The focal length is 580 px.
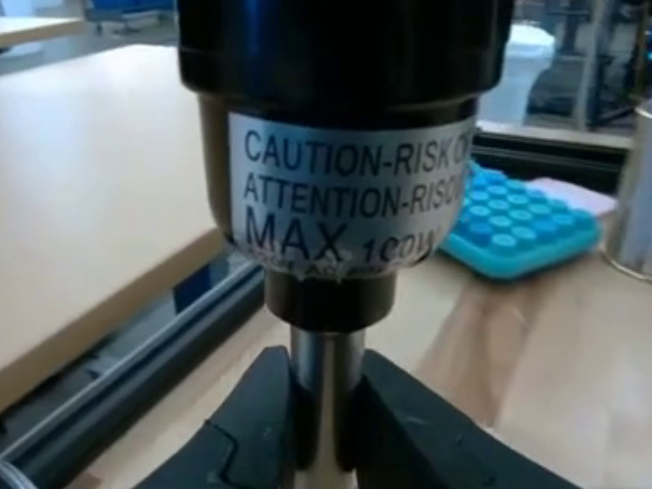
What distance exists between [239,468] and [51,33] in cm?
138.5

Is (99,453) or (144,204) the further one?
(144,204)

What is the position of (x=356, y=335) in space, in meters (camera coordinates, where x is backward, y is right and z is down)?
(-0.089, 0.004, 0.014)

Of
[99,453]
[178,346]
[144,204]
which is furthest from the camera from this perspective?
[144,204]

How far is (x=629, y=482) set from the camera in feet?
0.827

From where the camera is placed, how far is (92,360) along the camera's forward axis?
34.6cm

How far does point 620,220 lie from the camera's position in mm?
420

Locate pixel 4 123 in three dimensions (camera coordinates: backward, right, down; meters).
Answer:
(-0.746, -0.430, -0.163)

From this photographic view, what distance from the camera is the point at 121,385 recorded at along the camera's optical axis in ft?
0.896

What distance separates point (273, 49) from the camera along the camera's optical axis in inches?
2.64

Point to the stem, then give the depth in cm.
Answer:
(317, 434), 9.2 cm

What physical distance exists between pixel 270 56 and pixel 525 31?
2.607m

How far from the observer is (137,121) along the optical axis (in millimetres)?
737

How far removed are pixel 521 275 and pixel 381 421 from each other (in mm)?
348

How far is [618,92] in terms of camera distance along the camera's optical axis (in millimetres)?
3581

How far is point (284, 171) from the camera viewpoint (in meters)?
0.072

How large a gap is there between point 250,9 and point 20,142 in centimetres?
70.0

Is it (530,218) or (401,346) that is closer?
(401,346)
